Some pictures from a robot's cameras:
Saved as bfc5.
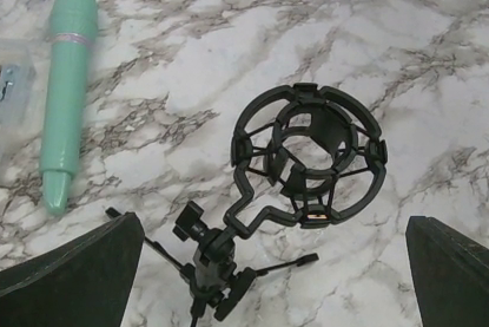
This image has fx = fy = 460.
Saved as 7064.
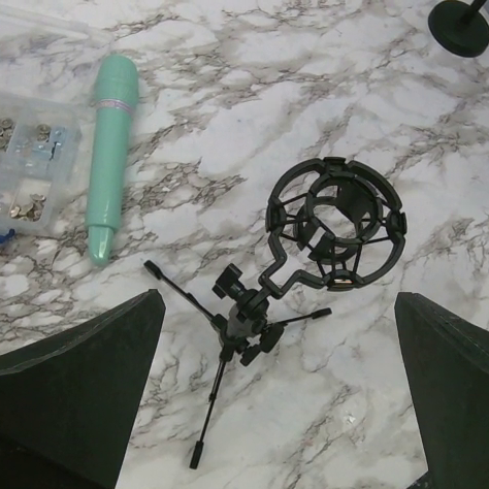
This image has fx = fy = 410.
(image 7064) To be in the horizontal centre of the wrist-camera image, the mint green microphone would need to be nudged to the right.
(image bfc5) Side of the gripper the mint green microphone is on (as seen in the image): left
